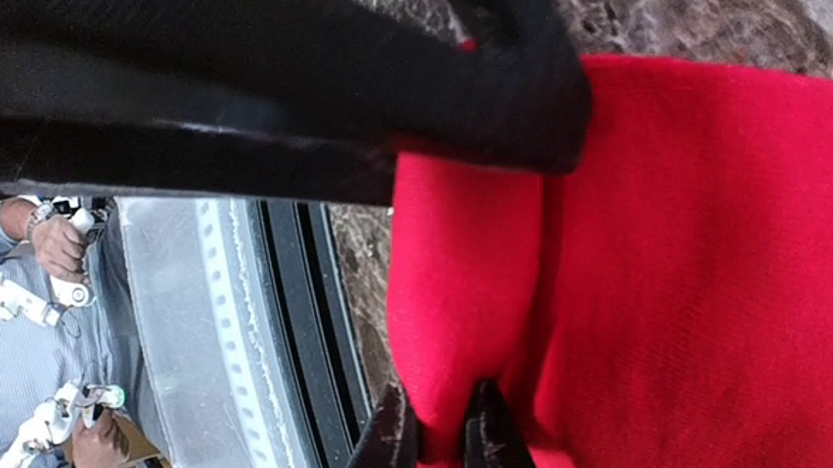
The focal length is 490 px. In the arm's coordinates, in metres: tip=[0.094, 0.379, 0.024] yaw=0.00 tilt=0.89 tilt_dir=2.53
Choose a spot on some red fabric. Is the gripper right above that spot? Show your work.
Red fabric: at (680, 308)
Where the gripper would land: (483, 390)
Offset right in the image: about 0.035 m
Offset up in the image: about 0.023 m
Image right, in the arm's axes = (cos(yaw), sin(yaw)) = (cos(0.00), sin(0.00)) = (1.000, 0.000)
Image up, in the arm's axes = (-sin(yaw), cos(yaw)) = (0.000, 1.000)
Move = offset right * image right + offset up * image up = 0.035 * (1.000, 0.000) + 0.023 * (0.000, 1.000) = (0.035, 0.023) m
New position = tip + move = (0.094, 0.379) + (0.035, 0.023) = (0.129, 0.402) m
Length of the move = sqrt(0.035^2 + 0.023^2) = 0.042 m
Lined up (within 0.02 m)? 0.042 >= 0.02, so no
